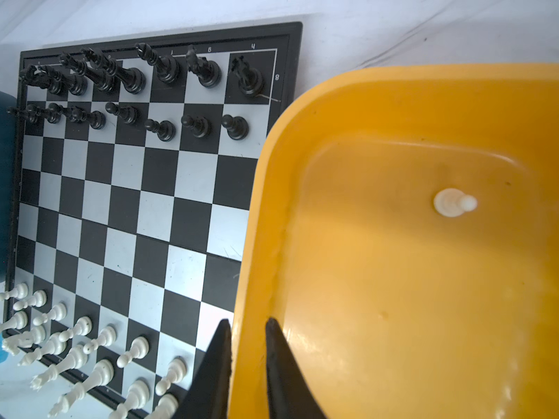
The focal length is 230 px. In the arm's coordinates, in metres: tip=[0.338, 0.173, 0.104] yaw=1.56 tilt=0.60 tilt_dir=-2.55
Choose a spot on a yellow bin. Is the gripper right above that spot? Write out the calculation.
Yellow bin: at (433, 313)
Going straight down, the gripper lands at: (283, 274)
Gap right in the image ≈ 0.091 m
Gap up in the image ≈ -0.015 m
Image right, in the arm's axes = (cos(yaw), sin(yaw)) = (cos(1.56), sin(1.56)) = (0.011, 1.000)
Image up, in the arm's axes = (-sin(yaw), cos(yaw)) = (-1.000, 0.011)
Move = gap right * image right + gap up * image up = 0.091 * (0.011, 1.000) + (-0.015) * (-1.000, 0.011) = (0.016, 0.091) m
New position = tip + move = (0.338, 0.173) + (0.016, 0.091) = (0.354, 0.264) m
Length of the move = sqrt(0.016^2 + 0.091^2) = 0.092 m
Lined up (within 0.02 m)? 0.092 >= 0.02, so no
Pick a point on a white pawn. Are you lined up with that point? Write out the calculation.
White pawn: at (139, 350)
Going straight down, the gripper lands at: (283, 274)
Gap right in the image ≈ -0.118 m
Gap up in the image ≈ -0.067 m
Image right, in the arm's axes = (cos(yaw), sin(yaw)) = (cos(1.56), sin(1.56)) = (0.011, 1.000)
Image up, in the arm's axes = (-sin(yaw), cos(yaw)) = (-1.000, 0.011)
Move = gap right * image right + gap up * image up = -0.118 * (0.011, 1.000) + (-0.067) * (-1.000, 0.011) = (0.066, -0.119) m
New position = tip + move = (0.338, 0.173) + (0.066, -0.119) = (0.404, 0.054) m
Length of the move = sqrt(0.066^2 + (-0.119)^2) = 0.136 m
Lined up (within 0.02 m)? 0.136 >= 0.02, so no
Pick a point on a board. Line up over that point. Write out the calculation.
Board: at (130, 214)
Going straight down, the gripper lands at: (283, 274)
Gap right in the image ≈ -0.135 m
Gap up in the image ≈ 0.039 m
Image right, in the arm's axes = (cos(yaw), sin(yaw)) = (cos(1.56), sin(1.56)) = (0.011, 1.000)
Image up, in the arm's axes = (-sin(yaw), cos(yaw)) = (-1.000, 0.011)
Move = gap right * image right + gap up * image up = -0.135 * (0.011, 1.000) + 0.039 * (-1.000, 0.011) = (-0.040, -0.135) m
New position = tip + move = (0.338, 0.173) + (-0.040, -0.135) = (0.298, 0.038) m
Length of the move = sqrt((-0.040)^2 + (-0.135)^2) = 0.141 m
Lined up already (within 0.02 m)? 0.141 >= 0.02, so no
